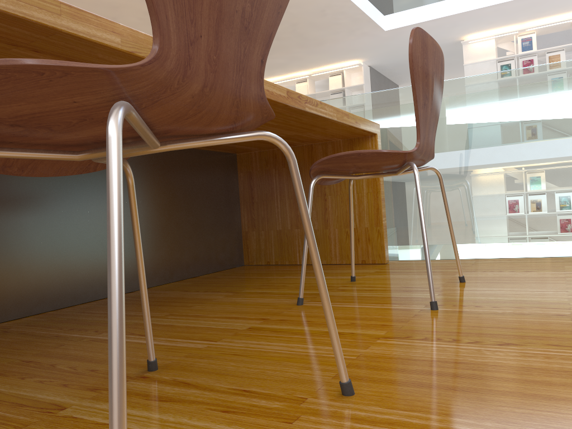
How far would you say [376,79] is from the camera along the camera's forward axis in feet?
30.1

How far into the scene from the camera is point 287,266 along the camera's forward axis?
231 cm

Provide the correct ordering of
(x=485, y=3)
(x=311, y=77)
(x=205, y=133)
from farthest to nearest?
(x=311, y=77), (x=485, y=3), (x=205, y=133)

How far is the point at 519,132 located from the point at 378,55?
6763 mm

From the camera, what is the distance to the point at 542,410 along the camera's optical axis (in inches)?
23.3

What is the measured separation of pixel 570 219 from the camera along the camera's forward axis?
1.94 meters

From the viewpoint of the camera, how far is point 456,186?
6.92 ft

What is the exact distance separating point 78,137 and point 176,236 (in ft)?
5.00

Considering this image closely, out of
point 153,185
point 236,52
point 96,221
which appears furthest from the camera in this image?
point 153,185

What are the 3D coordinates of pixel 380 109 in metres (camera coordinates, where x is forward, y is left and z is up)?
(2.23, -0.43, 0.47)

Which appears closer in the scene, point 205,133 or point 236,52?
point 236,52

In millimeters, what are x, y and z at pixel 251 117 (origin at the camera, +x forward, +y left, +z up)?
(604, 42, 119)

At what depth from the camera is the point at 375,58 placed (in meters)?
8.50

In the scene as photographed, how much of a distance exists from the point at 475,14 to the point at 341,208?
227 inches

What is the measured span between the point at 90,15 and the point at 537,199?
1.79m

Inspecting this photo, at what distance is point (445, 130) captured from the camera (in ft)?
6.95

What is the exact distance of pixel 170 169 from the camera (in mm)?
2033

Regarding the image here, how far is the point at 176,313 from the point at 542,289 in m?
0.99

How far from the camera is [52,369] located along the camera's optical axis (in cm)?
90

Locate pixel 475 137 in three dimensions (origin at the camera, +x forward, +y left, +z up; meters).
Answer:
(2.07, -0.79, 0.32)

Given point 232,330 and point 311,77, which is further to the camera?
point 311,77

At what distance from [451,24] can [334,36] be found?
1667 millimetres
